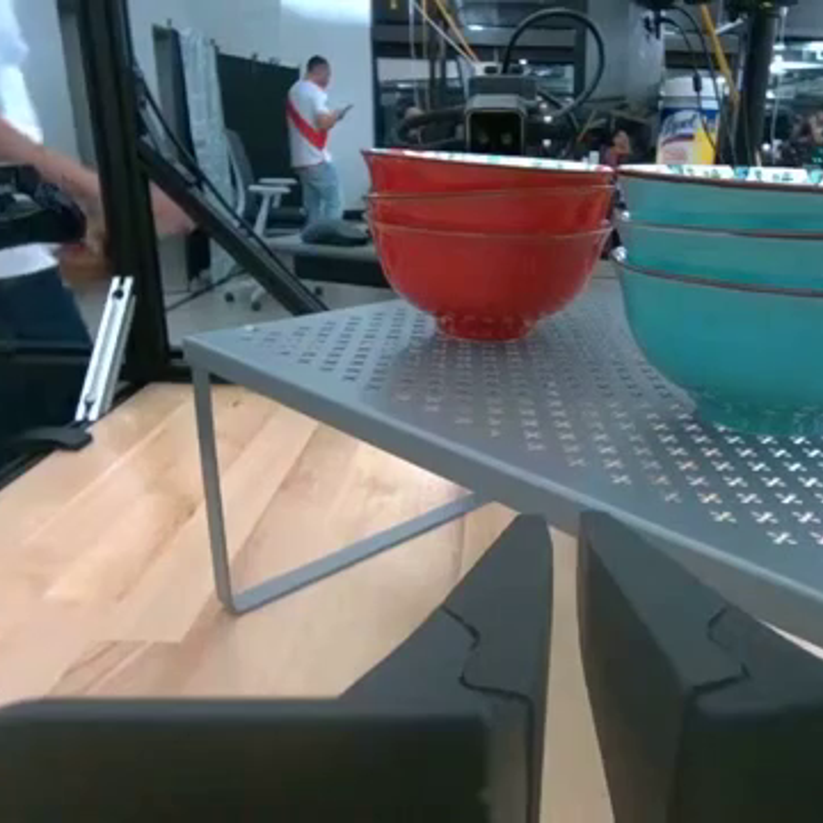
Question: displacement to the red-patterned bowl seen at (405, 172), fingertip origin, gripper axes
Tell me briefly.
Answer: Head 0.05 m left, 0.04 m up and 0.22 m forward.

Question: Still short of the teal-patterned bowl seen at (680, 195) after the jaws advance 0.06 m straight ahead? Yes or no?
Answer: yes

Question: Is the teal-patterned bowl seen at (680, 195) within 0.033 m of the gripper's line of approach? Yes or no?
Answer: no

Question: Does the red bowl seen at (488, 282) lie left or right of the jaws? Tell me briefly.
Answer: Left, no doubt.

Question: What is the Euclidean distance from the gripper fingertips to the teal bowl seen at (782, 357)? Tell me briefly.
Answer: 0.13 m away.

